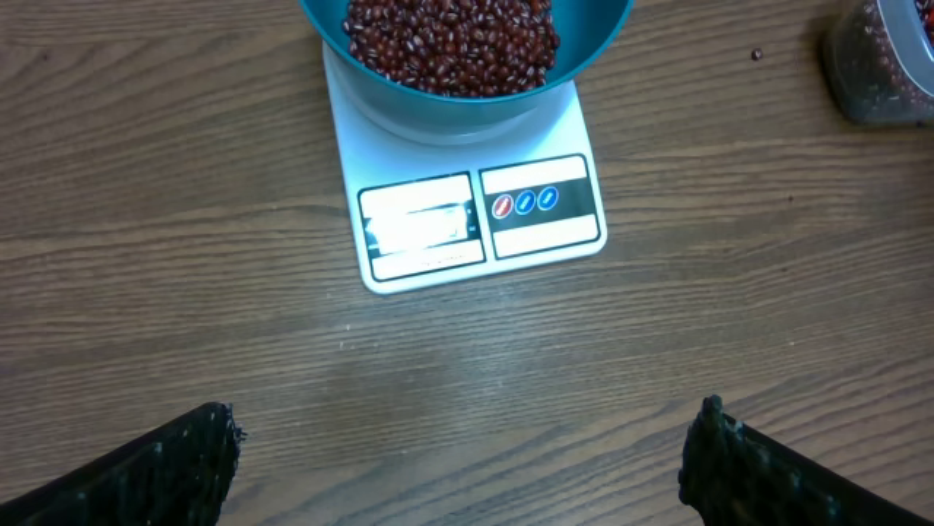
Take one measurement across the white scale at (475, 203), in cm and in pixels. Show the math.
Actual span ≈ 15.1 cm
Edges: (343, 172), (586, 128)
Span in pixels = sqrt((586 - 343)^2 + (172 - 128)^2) = 247 px
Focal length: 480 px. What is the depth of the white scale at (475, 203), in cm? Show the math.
Depth = focal length * actual span / span in pixels = 480 * 15.1 / 247 = 29.3 cm
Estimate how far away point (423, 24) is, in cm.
26.2
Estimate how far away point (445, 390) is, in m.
0.286
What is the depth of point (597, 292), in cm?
30.4
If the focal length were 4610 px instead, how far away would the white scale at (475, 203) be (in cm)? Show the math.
Depth = focal length * actual span / span in pixels = 4610 * 15.1 / 247 = 281.8 cm
